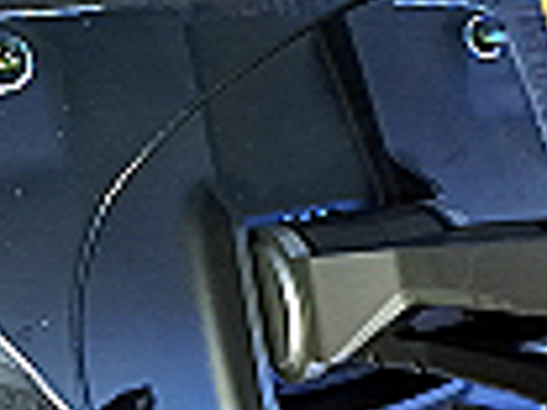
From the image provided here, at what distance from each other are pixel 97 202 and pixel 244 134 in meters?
0.174

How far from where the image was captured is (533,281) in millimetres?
207

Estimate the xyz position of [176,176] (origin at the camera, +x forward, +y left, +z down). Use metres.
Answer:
(0.419, 0.088, -0.026)

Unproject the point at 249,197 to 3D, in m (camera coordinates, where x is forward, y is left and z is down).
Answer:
(0.466, 0.024, -0.008)

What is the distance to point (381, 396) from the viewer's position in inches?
16.40

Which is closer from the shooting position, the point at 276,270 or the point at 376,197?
the point at 276,270

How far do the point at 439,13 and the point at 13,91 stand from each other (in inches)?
19.07

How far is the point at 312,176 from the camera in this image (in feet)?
1.643

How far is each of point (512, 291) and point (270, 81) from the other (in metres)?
0.373

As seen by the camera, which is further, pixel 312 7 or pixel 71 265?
pixel 312 7

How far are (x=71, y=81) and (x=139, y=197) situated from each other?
0.124 meters

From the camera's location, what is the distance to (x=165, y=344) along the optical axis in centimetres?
37.3

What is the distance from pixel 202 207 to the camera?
416 mm

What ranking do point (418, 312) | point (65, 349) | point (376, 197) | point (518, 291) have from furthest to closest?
point (376, 197), point (65, 349), point (418, 312), point (518, 291)

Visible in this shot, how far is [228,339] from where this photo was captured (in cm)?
37.9

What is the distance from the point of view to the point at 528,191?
565 millimetres

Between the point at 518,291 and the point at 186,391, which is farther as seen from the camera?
the point at 186,391

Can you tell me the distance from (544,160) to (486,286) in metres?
0.429

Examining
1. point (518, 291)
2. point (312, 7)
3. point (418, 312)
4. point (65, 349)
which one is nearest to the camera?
point (518, 291)

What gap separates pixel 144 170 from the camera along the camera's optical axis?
410 millimetres

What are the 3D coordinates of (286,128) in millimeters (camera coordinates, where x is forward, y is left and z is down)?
(511, -13, -81)

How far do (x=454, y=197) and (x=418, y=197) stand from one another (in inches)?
1.82

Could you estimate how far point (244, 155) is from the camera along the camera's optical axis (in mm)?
482
